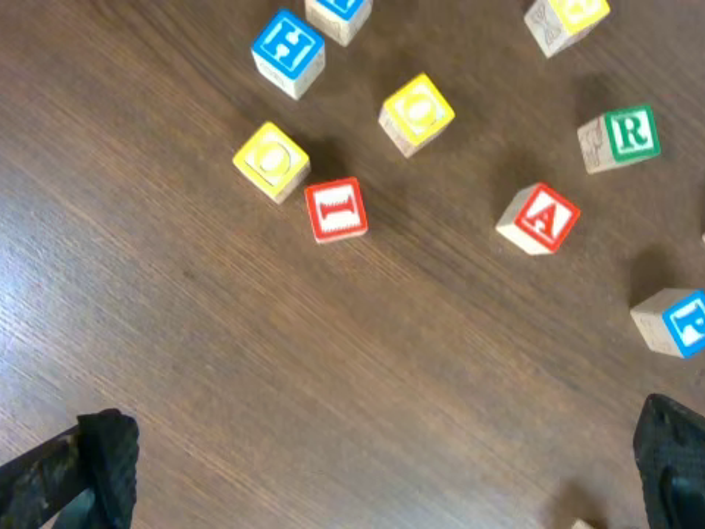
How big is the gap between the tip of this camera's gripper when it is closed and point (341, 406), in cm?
20.3

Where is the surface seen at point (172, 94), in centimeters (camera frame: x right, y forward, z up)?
(-10.8, 29.1, 10.2)

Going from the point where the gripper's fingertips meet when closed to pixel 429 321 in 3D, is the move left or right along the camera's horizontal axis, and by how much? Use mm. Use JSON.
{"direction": "right", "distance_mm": 45}

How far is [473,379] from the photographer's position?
0.966 ft

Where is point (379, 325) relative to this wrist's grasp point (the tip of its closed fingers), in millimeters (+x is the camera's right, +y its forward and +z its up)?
(14, 198, -3)

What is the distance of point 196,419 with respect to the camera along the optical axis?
28.8 centimetres

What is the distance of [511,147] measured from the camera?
0.299 m

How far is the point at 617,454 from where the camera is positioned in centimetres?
29.7

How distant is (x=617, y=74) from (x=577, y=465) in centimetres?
25.4

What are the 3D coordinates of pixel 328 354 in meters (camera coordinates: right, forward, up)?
(-0.014, 0.291, -0.055)

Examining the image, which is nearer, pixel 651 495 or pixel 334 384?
pixel 651 495

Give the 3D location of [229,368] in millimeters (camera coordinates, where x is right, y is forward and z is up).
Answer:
(-73, 289, -62)

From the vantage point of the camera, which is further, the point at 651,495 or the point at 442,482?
the point at 442,482

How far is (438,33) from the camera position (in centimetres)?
29.9

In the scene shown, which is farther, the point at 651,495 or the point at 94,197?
the point at 94,197

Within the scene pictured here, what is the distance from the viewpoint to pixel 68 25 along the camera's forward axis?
0.289 meters

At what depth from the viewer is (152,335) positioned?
28.8 cm

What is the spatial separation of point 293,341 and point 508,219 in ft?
0.488

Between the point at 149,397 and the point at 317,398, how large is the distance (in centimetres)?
10.0

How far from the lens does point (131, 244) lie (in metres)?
0.288

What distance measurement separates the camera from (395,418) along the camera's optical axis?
0.292m

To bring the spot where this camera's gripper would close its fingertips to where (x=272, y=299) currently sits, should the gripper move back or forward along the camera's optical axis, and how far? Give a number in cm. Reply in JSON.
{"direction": "forward", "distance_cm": 19.6}

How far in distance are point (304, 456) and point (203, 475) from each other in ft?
0.200

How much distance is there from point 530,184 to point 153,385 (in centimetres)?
26.2

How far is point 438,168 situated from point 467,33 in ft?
0.293
